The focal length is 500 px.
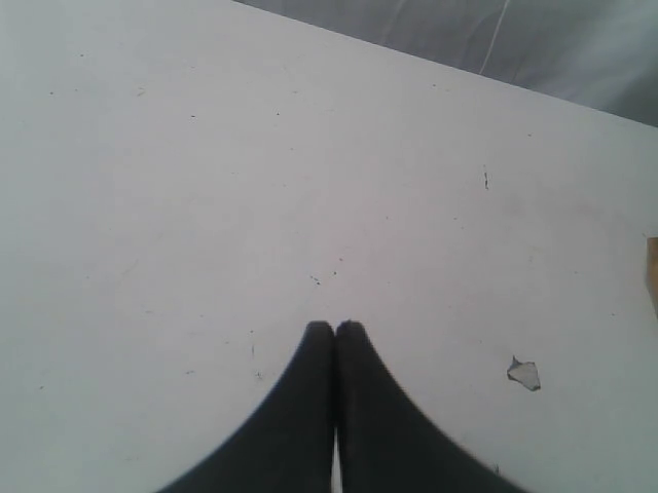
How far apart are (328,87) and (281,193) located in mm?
195

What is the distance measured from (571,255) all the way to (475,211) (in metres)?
0.081

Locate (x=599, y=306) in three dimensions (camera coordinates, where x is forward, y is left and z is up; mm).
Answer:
(365, -195, -59)

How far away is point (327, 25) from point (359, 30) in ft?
0.154

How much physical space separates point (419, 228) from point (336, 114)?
162 millimetres

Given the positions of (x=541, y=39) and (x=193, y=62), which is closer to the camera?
(x=193, y=62)

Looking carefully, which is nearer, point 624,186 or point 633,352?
point 633,352

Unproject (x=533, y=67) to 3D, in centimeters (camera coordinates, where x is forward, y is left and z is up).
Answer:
(69.3, -28.0, 21.3)

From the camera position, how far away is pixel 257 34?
589 millimetres

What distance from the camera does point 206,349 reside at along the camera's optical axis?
26.4cm

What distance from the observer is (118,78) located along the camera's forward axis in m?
0.447

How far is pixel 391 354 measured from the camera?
289 mm

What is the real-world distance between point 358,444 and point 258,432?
0.014 metres

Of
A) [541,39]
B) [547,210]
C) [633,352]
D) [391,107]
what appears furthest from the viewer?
[541,39]

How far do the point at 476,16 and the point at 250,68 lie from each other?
0.338 m

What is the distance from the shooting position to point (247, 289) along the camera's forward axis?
0.301 metres

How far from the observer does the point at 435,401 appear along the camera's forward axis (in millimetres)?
273

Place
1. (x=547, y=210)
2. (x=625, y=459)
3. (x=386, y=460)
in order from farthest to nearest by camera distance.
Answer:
(x=547, y=210), (x=625, y=459), (x=386, y=460)

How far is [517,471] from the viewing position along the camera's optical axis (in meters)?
0.253

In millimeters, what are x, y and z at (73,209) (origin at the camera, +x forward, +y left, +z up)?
(318, 158, 9)

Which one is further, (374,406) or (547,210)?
(547,210)

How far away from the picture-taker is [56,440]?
216mm

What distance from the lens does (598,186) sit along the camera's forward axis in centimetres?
50.0
